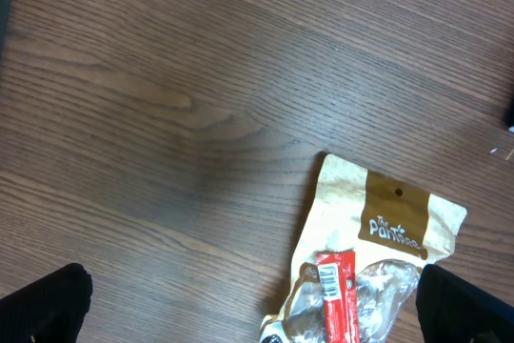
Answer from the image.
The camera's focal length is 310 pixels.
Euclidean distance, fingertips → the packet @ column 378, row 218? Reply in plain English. The packet @ column 378, row 218 is located 20.3 centimetres from the end effector's fingertips.
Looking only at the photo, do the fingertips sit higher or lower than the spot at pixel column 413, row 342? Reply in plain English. The fingertips are higher in the photo.
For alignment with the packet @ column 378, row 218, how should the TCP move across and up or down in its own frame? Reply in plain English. The sideways and vertical offset from the gripper's axis to the packet @ column 378, row 218 is 11.2 centimetres to the right and 8.0 centimetres down.
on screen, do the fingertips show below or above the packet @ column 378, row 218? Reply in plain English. The fingertips appear below the packet @ column 378, row 218 in the 2D image.
